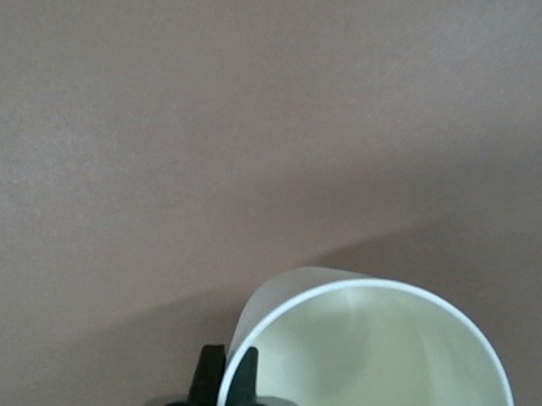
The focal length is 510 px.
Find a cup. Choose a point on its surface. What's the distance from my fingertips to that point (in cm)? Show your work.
Where the fingertips would meet: at (227, 394), depth: about 16.4 cm
Cup: at (376, 350), depth: about 20.2 cm
Forward = object depth - fingertip depth = 20.2 - 16.4 = 3.8 cm
Right of the fingertips: about 5.7 cm
Down from the fingertips: about -0.3 cm
Total distance = sqrt(forward^2 + right^2 + down^2) = sqrt(3.8^2 + 5.7^2 + (-0.3)^2) = 6.9 cm
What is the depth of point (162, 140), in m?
0.258
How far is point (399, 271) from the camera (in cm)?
26.9
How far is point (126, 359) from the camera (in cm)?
26.0
